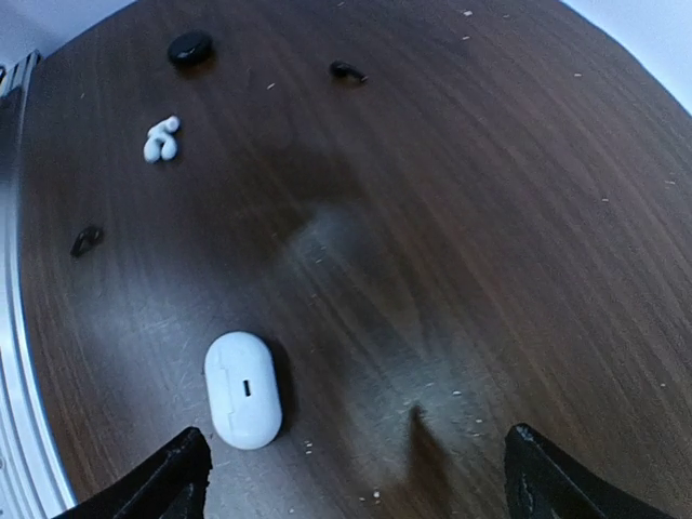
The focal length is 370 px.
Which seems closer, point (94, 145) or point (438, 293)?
point (438, 293)

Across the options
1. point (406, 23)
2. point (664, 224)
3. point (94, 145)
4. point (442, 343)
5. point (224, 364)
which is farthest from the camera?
point (406, 23)

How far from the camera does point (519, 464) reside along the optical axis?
8.0 cm

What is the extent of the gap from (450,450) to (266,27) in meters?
0.411

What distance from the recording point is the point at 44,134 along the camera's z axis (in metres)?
0.301

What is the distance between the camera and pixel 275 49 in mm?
314

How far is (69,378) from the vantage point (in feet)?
0.672

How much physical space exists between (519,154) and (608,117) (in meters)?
0.127

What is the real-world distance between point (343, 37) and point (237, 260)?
9.54 inches

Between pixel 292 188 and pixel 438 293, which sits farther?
pixel 292 188

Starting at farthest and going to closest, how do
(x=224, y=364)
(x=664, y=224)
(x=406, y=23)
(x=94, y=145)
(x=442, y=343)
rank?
(x=406, y=23), (x=94, y=145), (x=664, y=224), (x=442, y=343), (x=224, y=364)

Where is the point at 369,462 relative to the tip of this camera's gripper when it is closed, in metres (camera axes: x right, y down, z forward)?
(0.009, 0.062, 0.094)

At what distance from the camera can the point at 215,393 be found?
0.596 ft

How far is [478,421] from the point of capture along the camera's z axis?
191mm

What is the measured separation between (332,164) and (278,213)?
0.053m

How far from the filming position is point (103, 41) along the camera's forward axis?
36.2 centimetres

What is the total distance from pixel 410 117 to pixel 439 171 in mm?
55

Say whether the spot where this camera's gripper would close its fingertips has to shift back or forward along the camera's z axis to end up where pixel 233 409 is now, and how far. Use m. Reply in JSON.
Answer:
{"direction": "forward", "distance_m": 0.085}

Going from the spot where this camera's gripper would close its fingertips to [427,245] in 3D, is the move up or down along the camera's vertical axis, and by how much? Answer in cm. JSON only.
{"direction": "up", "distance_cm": 6.2}

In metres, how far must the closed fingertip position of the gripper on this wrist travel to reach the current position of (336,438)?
0.111

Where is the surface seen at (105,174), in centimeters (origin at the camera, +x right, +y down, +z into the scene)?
(-21.7, -7.3, 26.9)

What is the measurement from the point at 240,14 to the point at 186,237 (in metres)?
0.286

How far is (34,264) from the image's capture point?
24.0 centimetres

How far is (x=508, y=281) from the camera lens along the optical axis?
221 mm

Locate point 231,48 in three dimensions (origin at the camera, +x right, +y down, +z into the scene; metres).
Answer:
(-0.122, -0.214, 0.320)

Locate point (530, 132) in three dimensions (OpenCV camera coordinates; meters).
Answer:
(0.147, -0.102, 0.265)

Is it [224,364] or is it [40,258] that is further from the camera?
[40,258]
